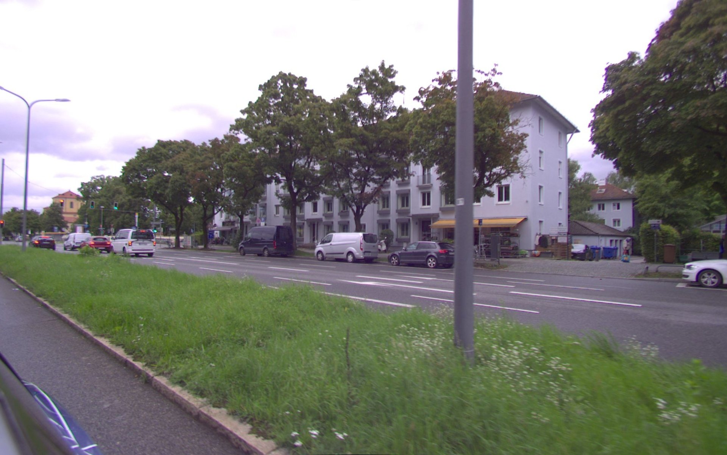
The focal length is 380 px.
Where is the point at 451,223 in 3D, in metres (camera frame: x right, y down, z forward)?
(7.92, -0.24, 32.12)

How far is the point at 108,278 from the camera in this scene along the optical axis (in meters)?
9.94

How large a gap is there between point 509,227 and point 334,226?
2052 centimetres

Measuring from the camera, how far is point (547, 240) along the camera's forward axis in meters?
28.3

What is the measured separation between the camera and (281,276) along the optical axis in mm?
14345

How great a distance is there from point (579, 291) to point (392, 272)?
8.38m

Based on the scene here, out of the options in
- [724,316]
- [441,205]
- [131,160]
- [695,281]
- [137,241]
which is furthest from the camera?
[131,160]

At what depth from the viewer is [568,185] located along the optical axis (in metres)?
35.7

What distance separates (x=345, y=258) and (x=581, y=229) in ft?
105

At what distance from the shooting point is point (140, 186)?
152 ft

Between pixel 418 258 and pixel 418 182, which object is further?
pixel 418 182

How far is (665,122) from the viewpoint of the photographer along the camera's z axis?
13650 millimetres

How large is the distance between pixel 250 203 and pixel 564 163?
3138 cm

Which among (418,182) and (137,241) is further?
(418,182)

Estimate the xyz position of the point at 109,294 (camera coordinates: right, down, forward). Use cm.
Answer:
(-507, 136, 769)

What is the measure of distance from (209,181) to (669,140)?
118 feet

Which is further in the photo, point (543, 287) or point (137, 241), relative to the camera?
point (137, 241)

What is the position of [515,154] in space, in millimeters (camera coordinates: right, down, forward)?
(8967, -3970, 21455)

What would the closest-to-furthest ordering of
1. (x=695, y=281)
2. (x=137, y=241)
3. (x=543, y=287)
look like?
(x=543, y=287), (x=695, y=281), (x=137, y=241)

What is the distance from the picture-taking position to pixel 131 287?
878 centimetres

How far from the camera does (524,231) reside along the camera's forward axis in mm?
28751

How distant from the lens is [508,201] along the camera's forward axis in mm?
29857

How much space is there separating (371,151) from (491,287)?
20.1 metres
